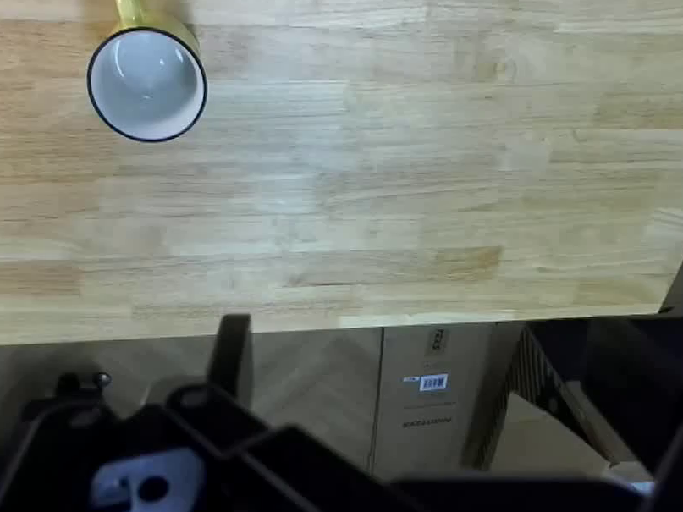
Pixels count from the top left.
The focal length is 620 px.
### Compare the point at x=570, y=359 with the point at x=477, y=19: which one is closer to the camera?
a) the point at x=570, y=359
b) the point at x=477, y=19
b

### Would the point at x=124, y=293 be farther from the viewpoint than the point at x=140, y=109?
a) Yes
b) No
a

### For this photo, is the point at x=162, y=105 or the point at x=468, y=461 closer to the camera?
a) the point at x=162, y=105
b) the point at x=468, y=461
a

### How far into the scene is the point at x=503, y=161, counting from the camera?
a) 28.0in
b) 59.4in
a

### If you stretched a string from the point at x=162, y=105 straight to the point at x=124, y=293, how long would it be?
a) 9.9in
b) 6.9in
a

